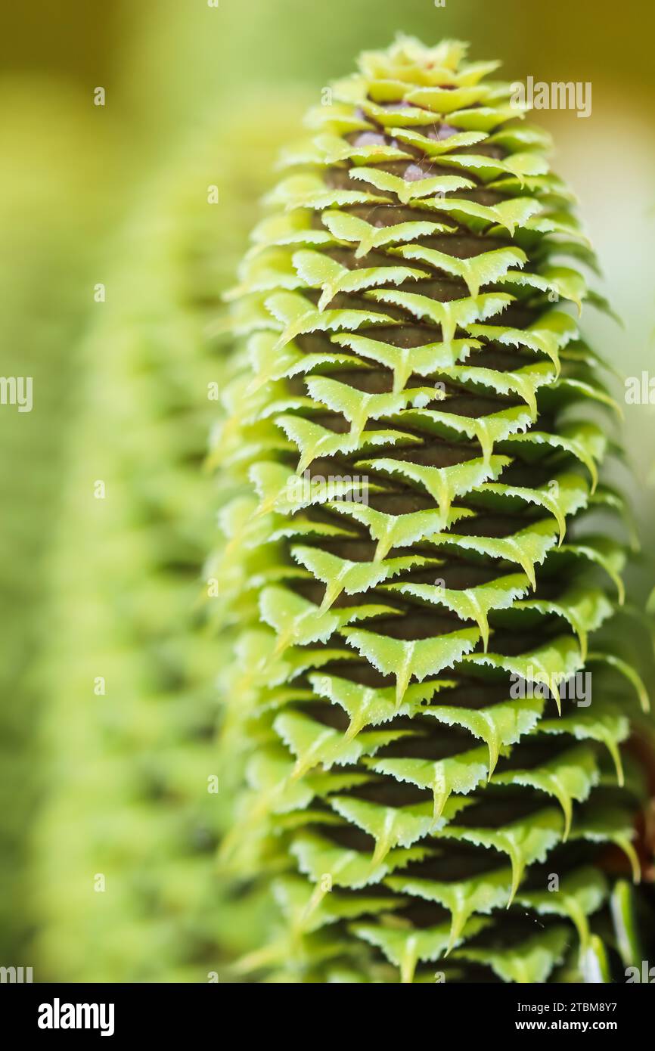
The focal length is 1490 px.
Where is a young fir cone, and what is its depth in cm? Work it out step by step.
Location: (144, 603)
Edge pixels: (113, 981), (213, 123)
Size in pixels = √((213 - 113)² + (981 - 123)²) = 864 px
Physical size ≈ 5.8 cm
Depth = focal length × physical size / size in pixels = 1490 × 5.8 / 864 = 10.0 cm
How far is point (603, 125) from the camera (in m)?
0.133
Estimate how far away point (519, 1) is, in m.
0.128
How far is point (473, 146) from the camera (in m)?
0.076
